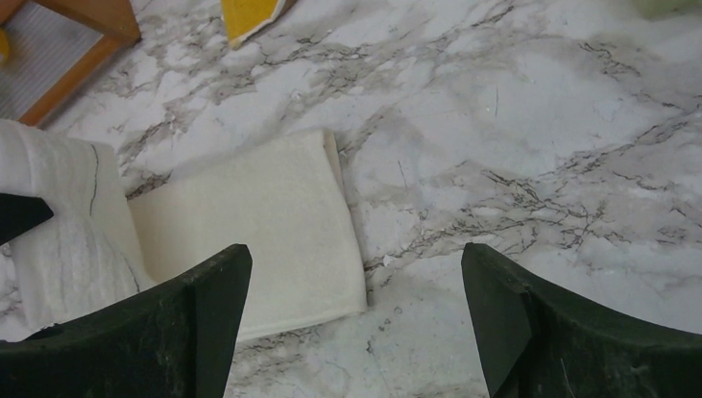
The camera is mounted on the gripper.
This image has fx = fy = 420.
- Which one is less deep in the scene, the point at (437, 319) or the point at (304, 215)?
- The point at (437, 319).
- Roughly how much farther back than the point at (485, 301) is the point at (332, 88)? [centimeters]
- 22.4 cm.
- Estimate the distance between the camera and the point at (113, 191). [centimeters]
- 31.1 cm.
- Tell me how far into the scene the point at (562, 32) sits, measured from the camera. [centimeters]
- 26.9 cm.
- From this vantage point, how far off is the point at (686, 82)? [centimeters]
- 23.4 cm.
